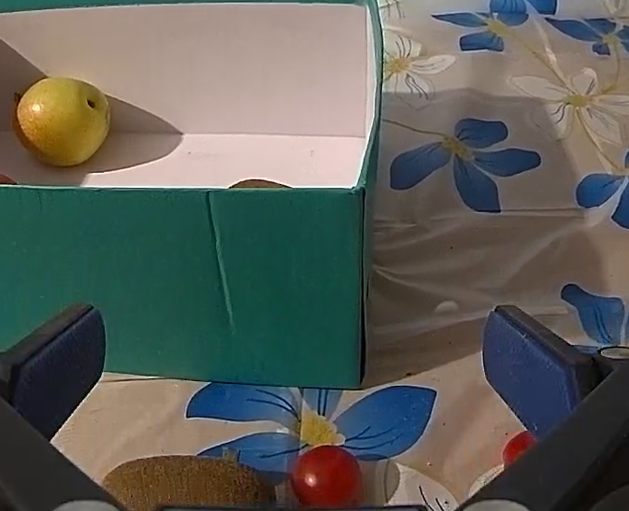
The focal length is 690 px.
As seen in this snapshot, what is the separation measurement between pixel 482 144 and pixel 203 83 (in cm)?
18.7

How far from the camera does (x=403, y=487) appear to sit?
270mm

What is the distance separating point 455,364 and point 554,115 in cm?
23.9

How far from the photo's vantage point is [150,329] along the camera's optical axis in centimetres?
28.9

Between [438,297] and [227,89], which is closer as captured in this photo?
[438,297]

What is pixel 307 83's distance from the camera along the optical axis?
0.43 meters

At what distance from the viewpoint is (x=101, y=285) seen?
0.27 meters

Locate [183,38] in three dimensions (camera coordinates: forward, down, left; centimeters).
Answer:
(41.5, -13.4, 8.2)

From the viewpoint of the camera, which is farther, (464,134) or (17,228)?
(464,134)

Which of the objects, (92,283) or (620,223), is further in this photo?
(620,223)

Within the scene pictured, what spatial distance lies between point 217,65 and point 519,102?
0.722 ft

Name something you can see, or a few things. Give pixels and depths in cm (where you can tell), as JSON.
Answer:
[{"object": "brown fruit", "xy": [261, 184]}, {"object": "kiwi", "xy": [186, 482], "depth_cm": 23.9}, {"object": "yellow pear", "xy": [64, 120], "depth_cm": 40.4}]

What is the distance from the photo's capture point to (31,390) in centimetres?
9.5

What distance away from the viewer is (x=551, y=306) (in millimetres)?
337

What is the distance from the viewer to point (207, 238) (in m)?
0.25

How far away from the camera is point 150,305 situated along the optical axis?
0.915 ft

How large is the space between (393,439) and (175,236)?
0.12 meters

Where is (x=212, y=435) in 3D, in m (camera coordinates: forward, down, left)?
(0.293, 0.079, 0.043)
